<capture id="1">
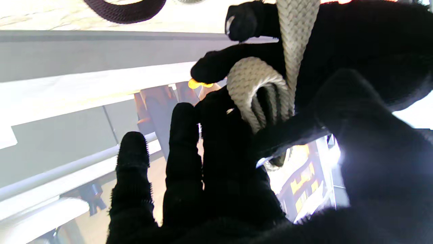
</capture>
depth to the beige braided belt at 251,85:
10 cm
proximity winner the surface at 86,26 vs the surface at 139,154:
the surface at 139,154
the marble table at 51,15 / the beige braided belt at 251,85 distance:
36 cm
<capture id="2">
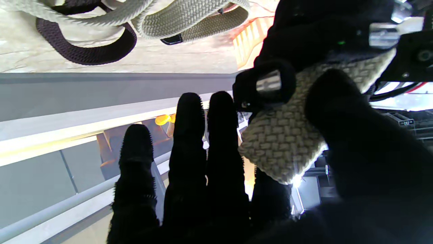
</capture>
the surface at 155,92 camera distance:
55 cm
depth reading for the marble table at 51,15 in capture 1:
28 cm
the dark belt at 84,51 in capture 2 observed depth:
27 cm
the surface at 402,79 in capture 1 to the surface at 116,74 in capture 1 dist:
44 cm
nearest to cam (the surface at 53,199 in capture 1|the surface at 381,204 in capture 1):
the surface at 381,204 in capture 1
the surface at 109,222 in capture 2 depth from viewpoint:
35 cm
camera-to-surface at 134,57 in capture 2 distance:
40 cm
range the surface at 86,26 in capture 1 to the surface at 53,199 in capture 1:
31 cm
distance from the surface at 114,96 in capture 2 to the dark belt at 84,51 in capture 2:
19 cm
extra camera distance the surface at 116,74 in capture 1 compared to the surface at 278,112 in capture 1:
27 cm
